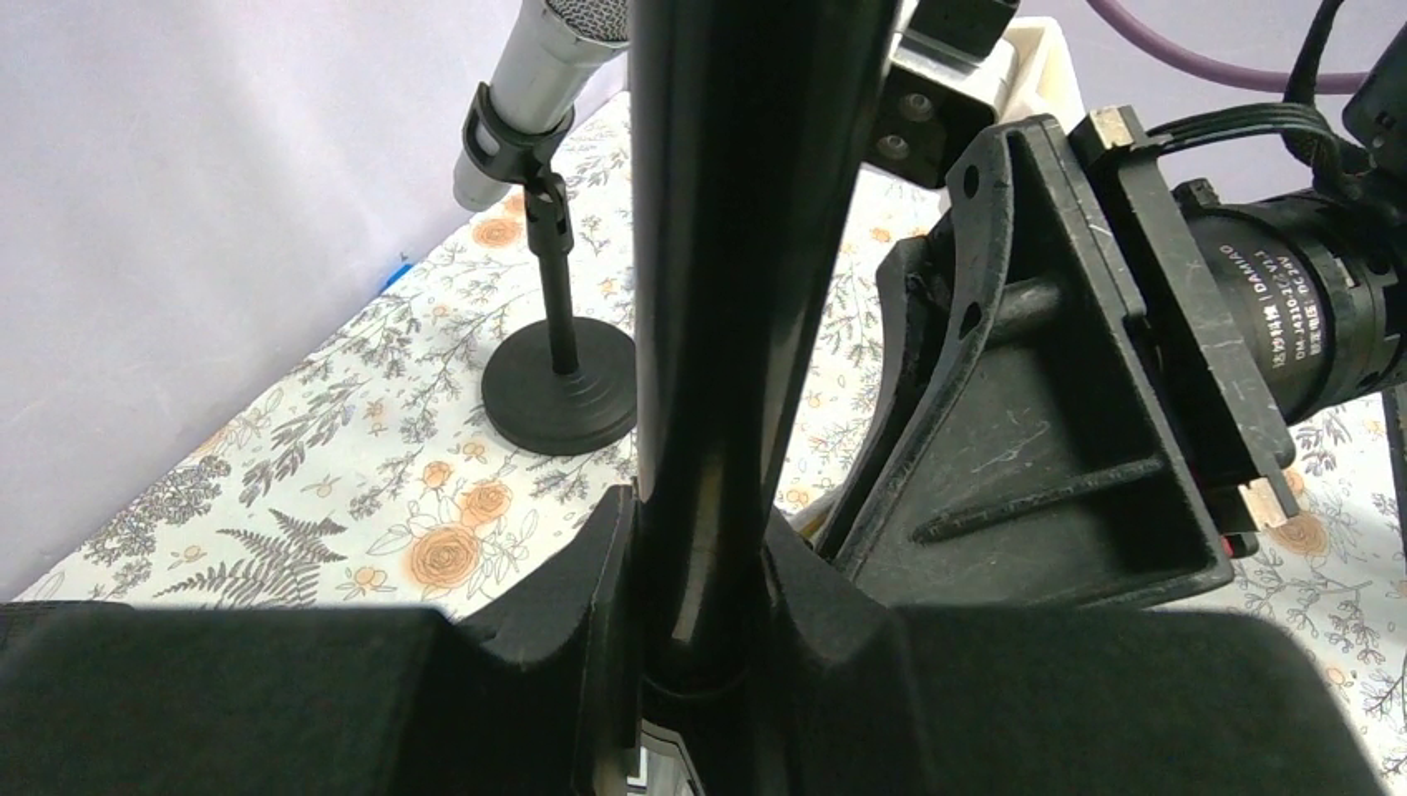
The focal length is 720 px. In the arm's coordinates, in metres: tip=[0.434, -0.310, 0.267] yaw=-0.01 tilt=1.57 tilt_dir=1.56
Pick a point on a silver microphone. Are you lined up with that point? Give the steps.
Silver microphone: at (559, 53)
Going straight down, the gripper lands at: (672, 778)
Offset right in the picture ≈ -0.052 m
Offset up in the picture ≈ 0.181 m
Picture right, in the arm's axes = (cos(yaw), sin(yaw)) = (cos(-0.01), sin(-0.01)) = (1.000, -0.010)
Picture up, in the arm's axes = (-sin(yaw), cos(yaw)) = (0.010, 1.000)
Move = offset right × picture right + offset up × picture up = -0.052 × (1.000, -0.010) + 0.181 × (0.010, 1.000) = (-0.050, 0.182) m
Target = tip + move = (0.434, -0.310) + (-0.050, 0.182) = (0.384, -0.128) m
Distance to move = √((-0.050)² + 0.182²) = 0.189 m
Lined up (within 0.02 m)? 0.189 ≥ 0.02, so no
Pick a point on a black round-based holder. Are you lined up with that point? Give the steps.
Black round-based holder: at (559, 373)
Going straight down, the gripper lands at: (672, 778)
Offset right in the picture ≈ -0.081 m
Offset up in the picture ≈ 0.235 m
Picture right, in the arm's axes = (cos(yaw), sin(yaw)) = (cos(-0.01), sin(-0.01)) = (1.000, -0.010)
Picture up, in the arm's axes = (-sin(yaw), cos(yaw)) = (0.010, 1.000)
Move = offset right × picture right + offset up × picture up = -0.081 × (1.000, -0.010) + 0.235 × (0.010, 1.000) = (-0.079, 0.236) m
Target = tip + move = (0.434, -0.310) + (-0.079, 0.236) = (0.355, -0.074) m
Distance to move = √((-0.079)² + 0.236²) = 0.249 m
Lined up (within 0.02 m)? 0.249 ≥ 0.02, so no
